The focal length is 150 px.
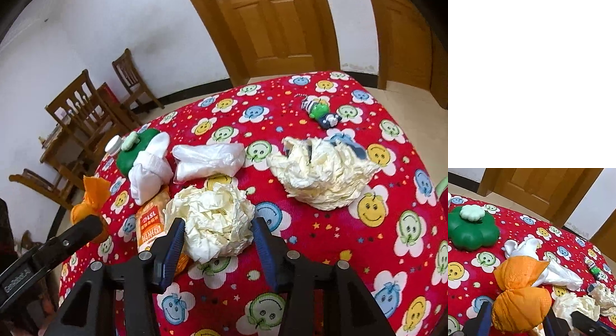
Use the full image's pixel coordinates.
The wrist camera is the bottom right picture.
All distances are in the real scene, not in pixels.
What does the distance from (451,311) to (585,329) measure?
0.148 metres

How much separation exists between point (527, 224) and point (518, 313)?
250 millimetres

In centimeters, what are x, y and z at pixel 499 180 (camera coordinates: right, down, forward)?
(-35.6, -82.1, 158.9)

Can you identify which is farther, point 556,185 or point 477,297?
point 556,185

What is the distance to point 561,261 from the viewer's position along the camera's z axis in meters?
0.289

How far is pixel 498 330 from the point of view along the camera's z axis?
5.67 inches

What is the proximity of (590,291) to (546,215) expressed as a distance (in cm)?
160.0

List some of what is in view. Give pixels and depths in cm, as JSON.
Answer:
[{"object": "green flower-shaped box", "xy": [469, 230], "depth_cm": 20.0}, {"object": "orange wrapper", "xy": [521, 308], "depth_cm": 9.9}]

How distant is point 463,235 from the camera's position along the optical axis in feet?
0.633

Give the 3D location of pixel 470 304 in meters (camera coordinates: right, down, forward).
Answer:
(-0.067, 0.057, 0.151)

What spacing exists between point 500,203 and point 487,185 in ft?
0.809

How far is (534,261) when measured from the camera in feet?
0.418

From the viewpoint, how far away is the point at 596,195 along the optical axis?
1344 mm

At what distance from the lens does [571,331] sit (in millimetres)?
79

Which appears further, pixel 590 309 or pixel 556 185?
pixel 556 185

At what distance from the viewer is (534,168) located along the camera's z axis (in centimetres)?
146.6

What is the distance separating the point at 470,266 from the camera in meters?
0.187

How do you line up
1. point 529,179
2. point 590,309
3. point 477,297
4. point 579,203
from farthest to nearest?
1. point 529,179
2. point 579,203
3. point 590,309
4. point 477,297
